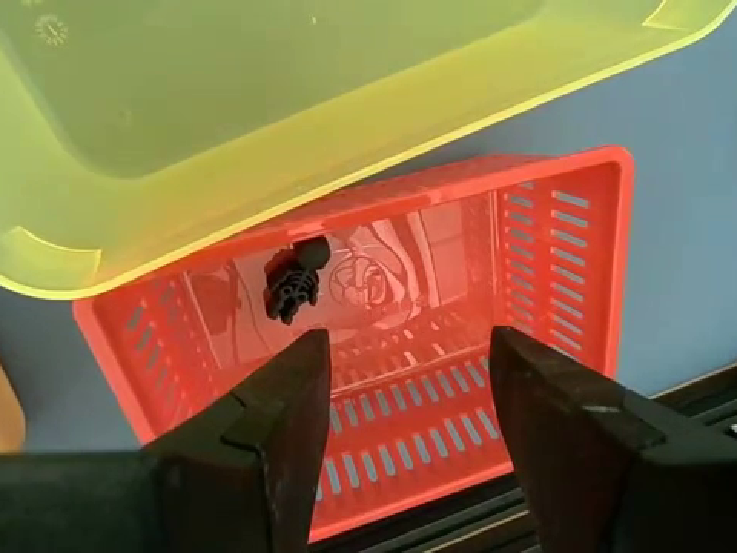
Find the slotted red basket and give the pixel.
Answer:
(548, 331)

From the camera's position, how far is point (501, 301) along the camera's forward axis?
0.710 ft

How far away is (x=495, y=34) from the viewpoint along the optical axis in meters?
0.168

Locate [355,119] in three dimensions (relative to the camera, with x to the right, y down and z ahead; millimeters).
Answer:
(-4, -46, 146)

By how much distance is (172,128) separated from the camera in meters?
0.155

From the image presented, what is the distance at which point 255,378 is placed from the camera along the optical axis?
0.261ft

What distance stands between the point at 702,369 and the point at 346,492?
0.216m

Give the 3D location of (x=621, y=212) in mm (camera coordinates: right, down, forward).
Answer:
(74, -19, 147)

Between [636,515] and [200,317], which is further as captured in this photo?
[200,317]

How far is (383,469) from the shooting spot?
0.615ft

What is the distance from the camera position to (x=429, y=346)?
0.219m

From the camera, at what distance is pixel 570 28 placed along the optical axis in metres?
0.150

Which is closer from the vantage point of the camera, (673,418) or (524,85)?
(673,418)

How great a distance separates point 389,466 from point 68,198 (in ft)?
0.459

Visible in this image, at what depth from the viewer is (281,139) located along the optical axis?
15.4 centimetres

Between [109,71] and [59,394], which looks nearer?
[109,71]

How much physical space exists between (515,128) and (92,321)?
155 millimetres

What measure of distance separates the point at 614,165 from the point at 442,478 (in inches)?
4.73
